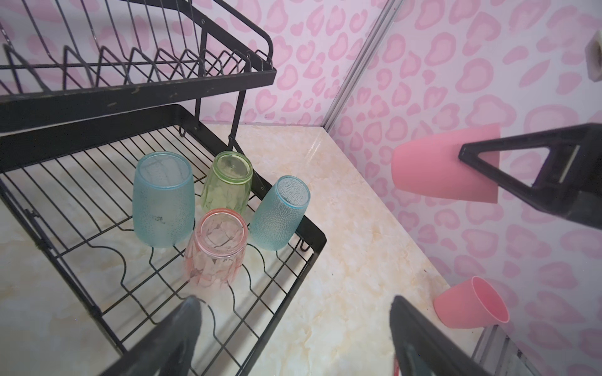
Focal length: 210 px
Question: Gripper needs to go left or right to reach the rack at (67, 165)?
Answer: Left

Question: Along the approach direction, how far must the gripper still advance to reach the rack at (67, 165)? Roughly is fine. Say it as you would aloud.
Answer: Twenty-five centimetres

